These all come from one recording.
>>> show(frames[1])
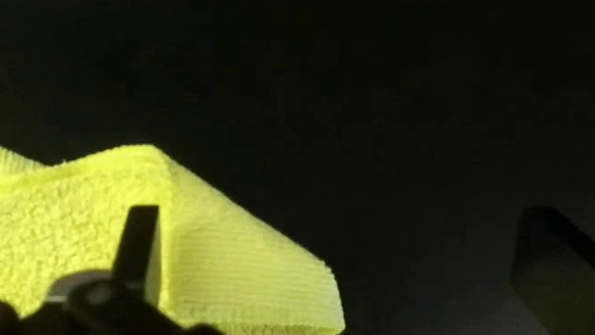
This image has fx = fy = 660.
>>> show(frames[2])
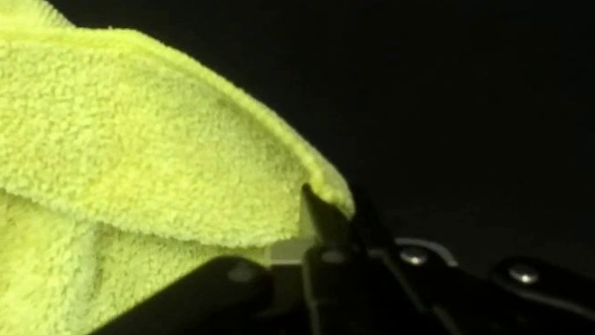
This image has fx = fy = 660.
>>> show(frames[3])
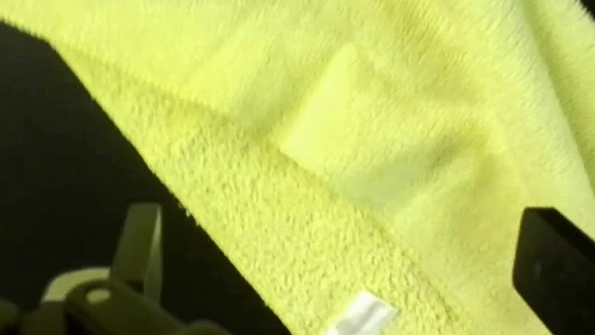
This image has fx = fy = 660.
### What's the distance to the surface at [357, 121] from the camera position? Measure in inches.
8.6

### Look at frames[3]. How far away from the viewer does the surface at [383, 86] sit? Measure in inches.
8.6

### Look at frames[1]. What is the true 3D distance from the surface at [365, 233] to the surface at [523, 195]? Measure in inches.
2.6

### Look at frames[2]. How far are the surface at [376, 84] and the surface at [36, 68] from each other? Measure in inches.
4.5

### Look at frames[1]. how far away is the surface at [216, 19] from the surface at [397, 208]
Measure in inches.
3.8

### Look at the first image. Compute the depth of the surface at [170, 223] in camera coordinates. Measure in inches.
7.3

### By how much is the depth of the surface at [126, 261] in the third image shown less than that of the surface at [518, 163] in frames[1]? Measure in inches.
5.5

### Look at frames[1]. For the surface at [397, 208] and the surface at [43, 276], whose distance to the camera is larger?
surface at [397, 208]

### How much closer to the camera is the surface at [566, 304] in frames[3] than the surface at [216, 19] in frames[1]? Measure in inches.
2.8

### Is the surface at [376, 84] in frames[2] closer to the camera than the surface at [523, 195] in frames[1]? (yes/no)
yes

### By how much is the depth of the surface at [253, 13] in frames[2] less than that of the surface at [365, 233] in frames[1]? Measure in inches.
1.5

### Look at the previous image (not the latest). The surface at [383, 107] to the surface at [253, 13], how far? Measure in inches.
2.2

